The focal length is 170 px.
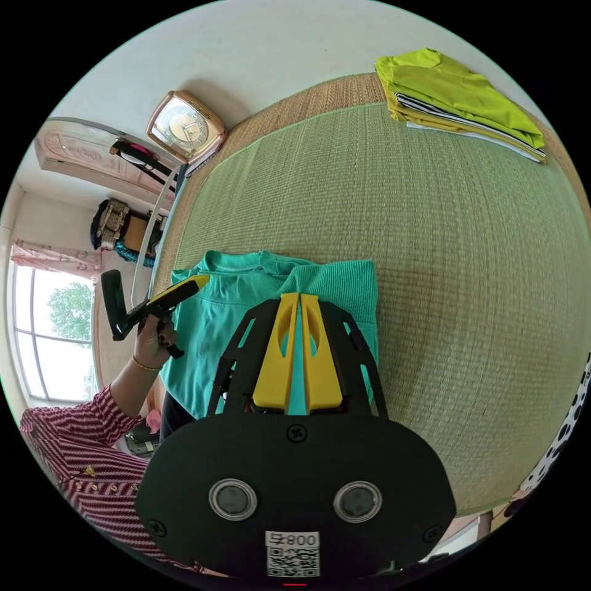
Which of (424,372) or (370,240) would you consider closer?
(424,372)

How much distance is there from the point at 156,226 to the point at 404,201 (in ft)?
7.583

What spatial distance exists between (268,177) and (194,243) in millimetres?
306

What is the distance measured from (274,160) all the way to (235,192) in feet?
0.439

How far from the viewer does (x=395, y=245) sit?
181 millimetres

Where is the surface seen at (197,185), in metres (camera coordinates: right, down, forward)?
(-0.414, -0.501, 0.572)

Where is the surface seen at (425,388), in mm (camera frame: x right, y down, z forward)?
(149, 97, 142)

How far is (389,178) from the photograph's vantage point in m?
0.187

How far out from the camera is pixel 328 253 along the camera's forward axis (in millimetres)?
229

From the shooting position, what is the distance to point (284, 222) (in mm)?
280

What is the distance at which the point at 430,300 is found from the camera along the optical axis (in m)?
0.153

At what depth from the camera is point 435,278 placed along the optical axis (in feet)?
0.499

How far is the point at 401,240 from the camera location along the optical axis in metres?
0.178

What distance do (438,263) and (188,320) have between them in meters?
0.504

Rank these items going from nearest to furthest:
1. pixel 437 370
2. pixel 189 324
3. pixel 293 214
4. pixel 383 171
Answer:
pixel 437 370 → pixel 383 171 → pixel 293 214 → pixel 189 324

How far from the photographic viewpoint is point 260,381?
0.217 feet

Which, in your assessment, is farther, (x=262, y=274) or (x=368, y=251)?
(x=262, y=274)

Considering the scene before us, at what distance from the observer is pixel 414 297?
0.164m

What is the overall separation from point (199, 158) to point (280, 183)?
2.336 ft

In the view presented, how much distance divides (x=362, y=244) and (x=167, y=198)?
2.029 meters

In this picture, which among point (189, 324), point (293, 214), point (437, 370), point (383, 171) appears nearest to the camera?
point (437, 370)

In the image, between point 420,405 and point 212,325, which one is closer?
point 420,405

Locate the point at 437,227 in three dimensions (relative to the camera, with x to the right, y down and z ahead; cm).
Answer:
(17.7, -9.0, 15.2)
